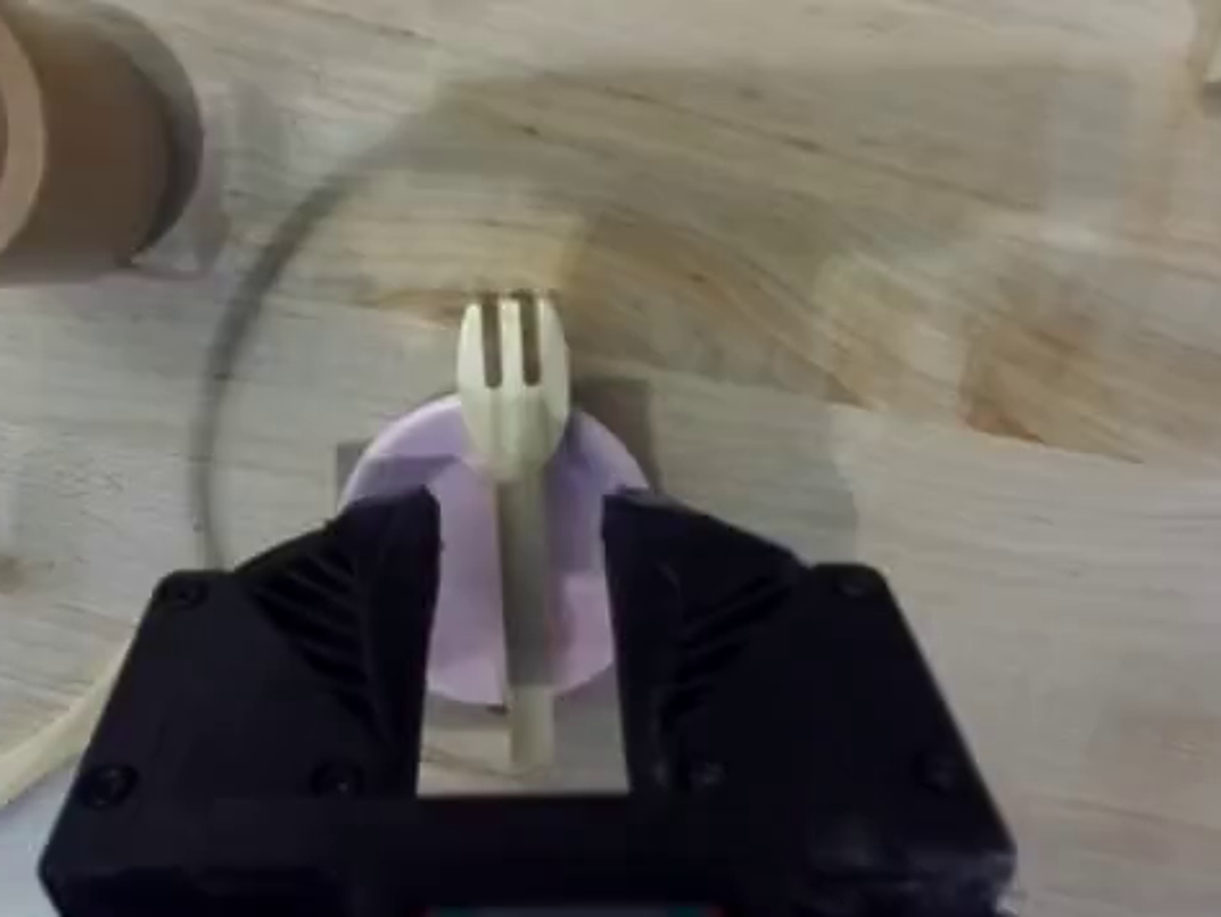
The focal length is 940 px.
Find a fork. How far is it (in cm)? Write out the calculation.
Position in the image: (511, 338)
Opposite edges: (512, 294), (512, 766)
Span in pixels = 766 - 294 = 472 px
Real span ≈ 11.5 cm
Distance from the camera = focal length · real span / span in pixels = 940 · 11.5 / 472 = 22.9 cm
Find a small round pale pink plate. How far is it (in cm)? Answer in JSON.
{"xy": [418, 454], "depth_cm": 22.5}
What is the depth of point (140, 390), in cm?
23.2
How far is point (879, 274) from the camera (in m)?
0.22
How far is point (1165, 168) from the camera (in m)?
0.22
